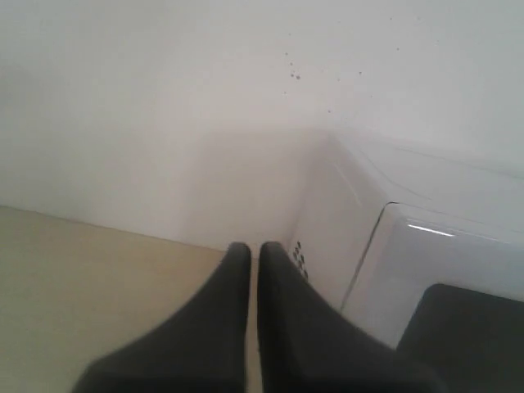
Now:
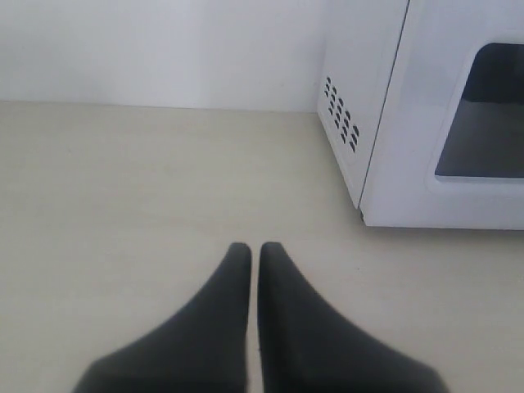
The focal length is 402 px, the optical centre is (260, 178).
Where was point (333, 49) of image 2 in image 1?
[309, 220]
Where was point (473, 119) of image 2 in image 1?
[424, 343]
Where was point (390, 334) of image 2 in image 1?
out of view
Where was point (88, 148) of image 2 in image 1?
[55, 278]
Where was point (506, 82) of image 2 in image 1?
[454, 316]
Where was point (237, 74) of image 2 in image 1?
[217, 221]
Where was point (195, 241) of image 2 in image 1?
out of view
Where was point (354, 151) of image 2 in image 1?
hidden
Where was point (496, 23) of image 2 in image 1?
[447, 271]
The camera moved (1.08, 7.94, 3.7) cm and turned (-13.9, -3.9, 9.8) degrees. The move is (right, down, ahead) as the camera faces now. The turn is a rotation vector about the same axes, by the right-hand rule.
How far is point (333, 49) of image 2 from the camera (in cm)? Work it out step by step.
Match in image 1: (309, 220)
Lens distortion: small
Corrected for the turn = (309, 220) rotated by (13.9, 3.9, -9.8) degrees = (336, 111)
Shift in y = 111 − 49 = 62 px
Pixels from centre = 111 − 178 = -67 px
Depth = (focal length × move down − pixels from centre × move ahead) / shift = (402 × 7.94 − (-67) × 3.7) / 62 = (3191.88 − (-247.9)) / 62 = 3439.78 / 62 = 55.5 cm
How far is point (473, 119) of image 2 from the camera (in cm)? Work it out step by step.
Match in image 1: (424, 343)
Lens distortion: small
Corrected for the turn = (424, 343) rotated by (13.9, 3.9, -9.8) degrees = (463, 210)
Shift in y = 210 − 119 = 91 px
Pixels from centre = 210 − 178 = 32 px
Depth = (focal length × move down − pixels from centre × move ahead) / shift = (402 × 7.94 − 32 × 3.7) / 91 = (3191.88 − 118.4) / 91 = 3073.48 / 91 = 33.8 cm
